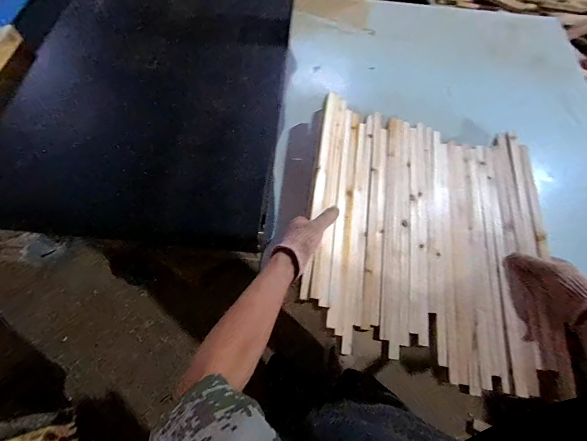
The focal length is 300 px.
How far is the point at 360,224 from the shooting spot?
1.948 feet

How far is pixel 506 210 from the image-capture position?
0.609 m

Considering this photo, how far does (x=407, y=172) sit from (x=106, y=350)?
4.803ft

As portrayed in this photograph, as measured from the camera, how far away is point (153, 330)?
1459 millimetres

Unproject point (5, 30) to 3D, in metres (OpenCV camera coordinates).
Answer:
(-0.789, -0.519, 0.829)

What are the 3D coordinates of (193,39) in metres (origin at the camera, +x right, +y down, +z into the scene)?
(-0.296, -0.536, 0.899)

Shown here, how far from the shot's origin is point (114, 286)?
1.430 metres

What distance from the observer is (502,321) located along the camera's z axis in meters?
0.528

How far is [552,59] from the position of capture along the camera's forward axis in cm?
84.1

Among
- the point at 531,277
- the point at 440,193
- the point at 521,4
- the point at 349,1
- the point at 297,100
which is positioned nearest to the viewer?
the point at 531,277

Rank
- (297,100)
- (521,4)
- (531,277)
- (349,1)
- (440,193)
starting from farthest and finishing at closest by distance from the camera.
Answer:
(521,4)
(349,1)
(297,100)
(440,193)
(531,277)

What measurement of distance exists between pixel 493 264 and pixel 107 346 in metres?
1.533

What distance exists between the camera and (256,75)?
94.8 cm

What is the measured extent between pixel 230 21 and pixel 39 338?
1.417 metres

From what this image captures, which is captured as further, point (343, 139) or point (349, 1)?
point (349, 1)

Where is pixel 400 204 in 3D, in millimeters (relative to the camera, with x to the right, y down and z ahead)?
(219, -32, 624)

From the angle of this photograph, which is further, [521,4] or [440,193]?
[521,4]

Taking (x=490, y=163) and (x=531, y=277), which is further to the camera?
(x=490, y=163)

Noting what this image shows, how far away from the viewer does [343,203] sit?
1.969ft

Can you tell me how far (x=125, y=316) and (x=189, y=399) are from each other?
52.24 inches

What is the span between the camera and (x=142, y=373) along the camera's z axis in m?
1.388

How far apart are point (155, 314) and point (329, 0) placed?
1502mm

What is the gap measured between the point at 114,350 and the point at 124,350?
0.043 meters
